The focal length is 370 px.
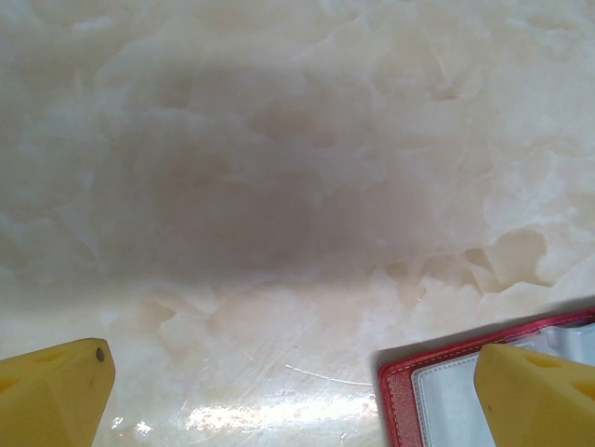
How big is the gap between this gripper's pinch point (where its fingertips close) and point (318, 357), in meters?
0.058

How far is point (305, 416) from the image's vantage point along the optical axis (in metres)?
0.148

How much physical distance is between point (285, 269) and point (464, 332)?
8.3 cm

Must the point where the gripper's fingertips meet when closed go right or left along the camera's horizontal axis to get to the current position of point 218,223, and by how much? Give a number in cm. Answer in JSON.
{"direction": "left", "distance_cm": 2.9}

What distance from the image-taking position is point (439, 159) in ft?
0.501

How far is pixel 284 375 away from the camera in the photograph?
5.75 inches

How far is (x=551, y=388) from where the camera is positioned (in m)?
0.068

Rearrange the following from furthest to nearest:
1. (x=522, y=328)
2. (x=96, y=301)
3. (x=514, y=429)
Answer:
(x=522, y=328) → (x=96, y=301) → (x=514, y=429)

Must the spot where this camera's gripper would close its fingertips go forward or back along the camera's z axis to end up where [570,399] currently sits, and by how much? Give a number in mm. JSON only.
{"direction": "back", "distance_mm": 30}

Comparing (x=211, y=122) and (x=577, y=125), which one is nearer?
(x=211, y=122)

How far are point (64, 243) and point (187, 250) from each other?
0.044 m

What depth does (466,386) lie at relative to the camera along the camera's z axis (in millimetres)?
157

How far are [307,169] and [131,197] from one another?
6.7 cm

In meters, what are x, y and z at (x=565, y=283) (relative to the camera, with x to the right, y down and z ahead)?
(0.124, 0.026, 0.164)

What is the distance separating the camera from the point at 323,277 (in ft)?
0.483

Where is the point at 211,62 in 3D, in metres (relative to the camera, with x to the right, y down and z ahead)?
(-0.030, -0.062, 0.138)

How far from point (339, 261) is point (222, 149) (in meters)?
0.064

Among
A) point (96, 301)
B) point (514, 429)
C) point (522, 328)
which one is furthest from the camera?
point (522, 328)

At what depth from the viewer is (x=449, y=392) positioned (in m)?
0.156

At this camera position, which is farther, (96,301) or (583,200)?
(583,200)

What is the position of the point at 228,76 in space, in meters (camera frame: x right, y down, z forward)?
(-0.024, -0.057, 0.139)

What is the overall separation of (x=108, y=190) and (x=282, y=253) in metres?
0.069

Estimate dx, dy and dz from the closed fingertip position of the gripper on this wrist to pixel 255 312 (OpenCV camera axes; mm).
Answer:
(-15, -1, 50)

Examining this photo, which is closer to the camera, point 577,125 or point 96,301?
point 96,301

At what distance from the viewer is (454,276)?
156 millimetres

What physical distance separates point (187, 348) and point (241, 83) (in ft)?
0.341

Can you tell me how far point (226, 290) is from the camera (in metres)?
0.142
